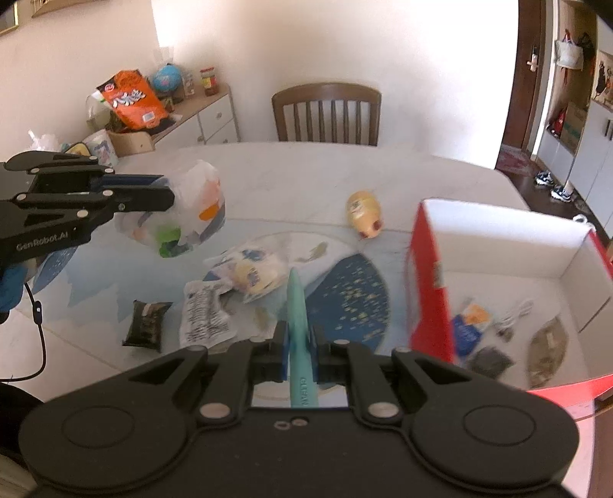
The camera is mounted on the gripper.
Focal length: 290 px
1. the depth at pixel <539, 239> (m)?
0.278 meters
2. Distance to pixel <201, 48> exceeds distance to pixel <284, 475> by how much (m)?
0.959 meters
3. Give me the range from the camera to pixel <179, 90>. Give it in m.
1.114 meters
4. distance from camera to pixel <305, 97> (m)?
1.037 meters
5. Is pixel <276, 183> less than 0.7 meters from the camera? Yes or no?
Yes
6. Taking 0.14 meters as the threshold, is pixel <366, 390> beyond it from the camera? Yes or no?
No
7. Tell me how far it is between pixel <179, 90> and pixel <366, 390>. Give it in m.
1.490 meters
